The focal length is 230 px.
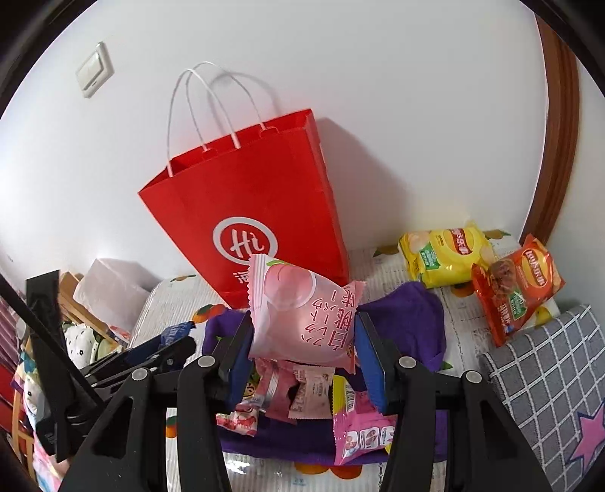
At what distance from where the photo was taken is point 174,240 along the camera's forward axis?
11.53 inches

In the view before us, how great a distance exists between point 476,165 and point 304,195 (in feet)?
1.045

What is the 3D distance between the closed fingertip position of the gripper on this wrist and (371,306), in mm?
208

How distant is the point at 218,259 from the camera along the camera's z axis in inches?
12.42

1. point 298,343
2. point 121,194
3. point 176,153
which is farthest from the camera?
point 121,194

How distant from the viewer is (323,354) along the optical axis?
0.349 ft

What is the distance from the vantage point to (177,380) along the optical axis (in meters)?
0.068

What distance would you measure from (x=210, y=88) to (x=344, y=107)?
0.189m

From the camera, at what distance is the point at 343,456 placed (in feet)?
0.538

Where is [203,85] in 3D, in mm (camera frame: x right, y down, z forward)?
(-145, -241, 236)

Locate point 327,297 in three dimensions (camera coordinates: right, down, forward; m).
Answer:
(0.009, 0.018, 0.108)

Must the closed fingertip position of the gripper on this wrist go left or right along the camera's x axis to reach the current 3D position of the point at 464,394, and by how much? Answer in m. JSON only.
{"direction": "right", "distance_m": 0.052}

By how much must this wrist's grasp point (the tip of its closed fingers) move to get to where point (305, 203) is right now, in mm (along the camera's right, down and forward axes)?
(-3, -96, 118)

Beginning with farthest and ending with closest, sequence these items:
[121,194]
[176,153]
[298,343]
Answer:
[121,194] → [176,153] → [298,343]

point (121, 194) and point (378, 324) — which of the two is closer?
point (378, 324)

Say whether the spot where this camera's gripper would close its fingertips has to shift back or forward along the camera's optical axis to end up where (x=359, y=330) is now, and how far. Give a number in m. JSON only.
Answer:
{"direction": "back", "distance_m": 0.023}

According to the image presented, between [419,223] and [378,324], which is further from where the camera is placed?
[419,223]

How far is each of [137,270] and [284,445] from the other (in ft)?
1.918

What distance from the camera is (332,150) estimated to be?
317 millimetres

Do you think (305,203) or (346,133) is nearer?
(305,203)

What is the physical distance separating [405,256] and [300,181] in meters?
0.232

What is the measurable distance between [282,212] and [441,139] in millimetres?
272

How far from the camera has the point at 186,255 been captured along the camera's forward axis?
0.314 metres

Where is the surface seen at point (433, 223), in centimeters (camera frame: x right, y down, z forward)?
(24.1, -6.6, 39.9)

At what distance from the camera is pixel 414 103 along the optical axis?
25.0cm

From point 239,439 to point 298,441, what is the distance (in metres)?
0.075

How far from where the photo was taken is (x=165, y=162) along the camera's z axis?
0.321 meters
